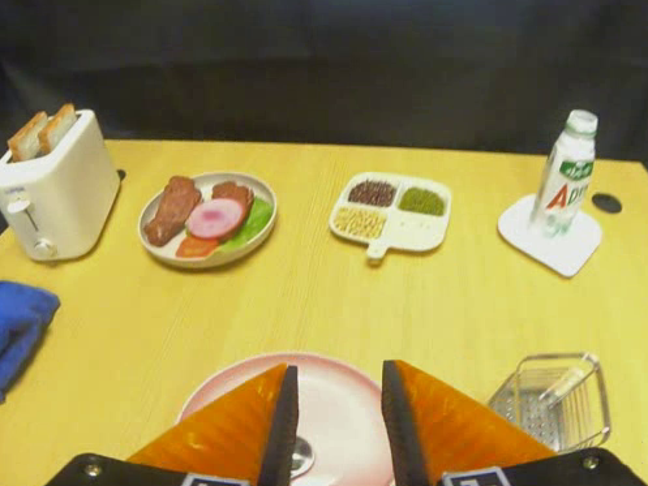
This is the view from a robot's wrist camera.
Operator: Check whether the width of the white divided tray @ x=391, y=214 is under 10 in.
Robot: Yes
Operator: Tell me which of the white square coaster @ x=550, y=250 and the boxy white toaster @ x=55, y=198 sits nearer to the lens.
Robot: The boxy white toaster
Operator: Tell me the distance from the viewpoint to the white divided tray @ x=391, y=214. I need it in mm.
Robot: About 570 mm
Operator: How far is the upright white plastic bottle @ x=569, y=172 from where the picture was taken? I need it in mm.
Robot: About 456 mm
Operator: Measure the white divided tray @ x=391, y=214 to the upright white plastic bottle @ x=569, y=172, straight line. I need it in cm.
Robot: About 24.5 cm
